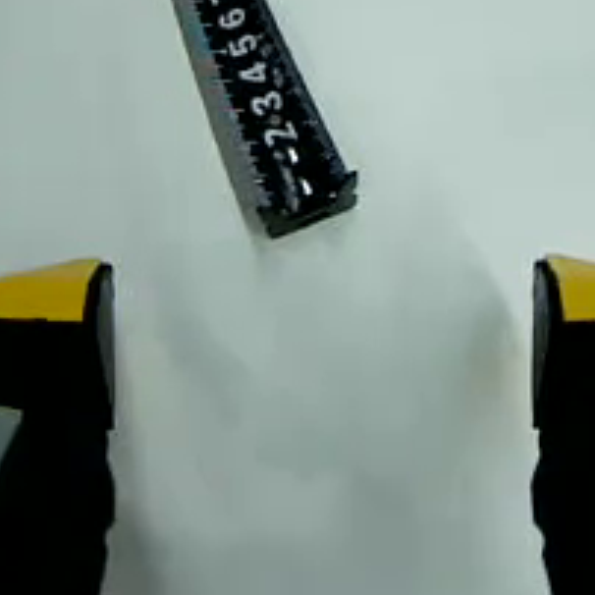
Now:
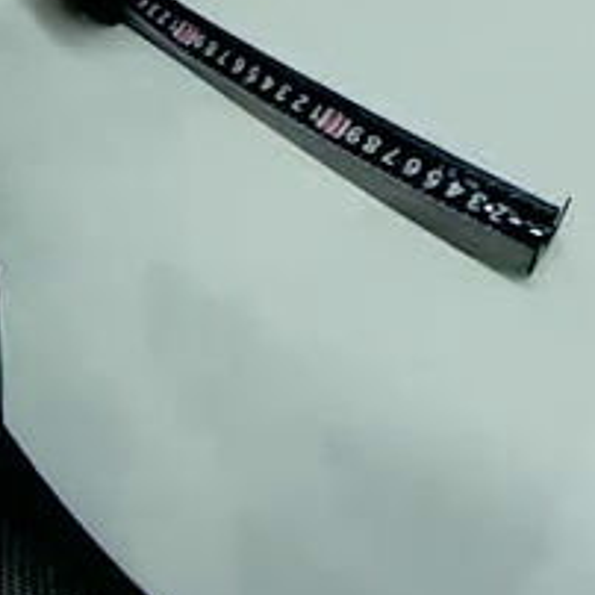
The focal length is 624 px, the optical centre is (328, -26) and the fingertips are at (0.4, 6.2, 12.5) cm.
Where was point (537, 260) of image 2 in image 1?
[294, 229]
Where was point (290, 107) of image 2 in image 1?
out of view
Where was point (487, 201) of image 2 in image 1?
[278, 111]
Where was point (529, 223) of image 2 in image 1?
[302, 171]
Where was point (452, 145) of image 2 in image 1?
[292, 27]
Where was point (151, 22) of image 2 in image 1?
out of view
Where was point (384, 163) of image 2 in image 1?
out of view
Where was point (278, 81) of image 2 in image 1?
out of view
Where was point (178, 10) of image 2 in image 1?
out of view
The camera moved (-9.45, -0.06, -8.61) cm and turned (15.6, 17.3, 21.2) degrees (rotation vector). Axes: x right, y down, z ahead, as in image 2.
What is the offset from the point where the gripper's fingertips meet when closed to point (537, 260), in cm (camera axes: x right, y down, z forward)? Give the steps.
Same point in image 1: (294, 229)
Lens distortion: too large to triangulate
Estimated depth ≈ 19.9 cm
Right of the camera ≈ 7.5 cm
Down from the camera ≈ 10.3 cm
Offset = (right, down, depth) - fingertips = (7.5, 10.3, 19.9) - (0.4, 6.2, 12.5) = (7.1, 4.1, 7.4) cm
Would closing now pinch that exact spot? no
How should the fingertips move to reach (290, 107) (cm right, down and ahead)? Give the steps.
Same point in image 1: out of view, so can't triangulate
Estimated depth ≈ 27.0 cm
Right of the camera = (x - centre x) * depth / focal length = (290 - 328) * 27.0 / 624 = -1.6 cm
Down from the camera = (y - centre y) * depth / focal length = (107 - (-26)) * 27.0 / 624 = 5.8 cm
Offset = (right, down, depth) - fingertips = (-1.6, 5.8, 27.0) - (0.4, 6.2, 12.5) = (-2.0, -0.4, 14.5) cm
Would closing now pinch that exact spot? no
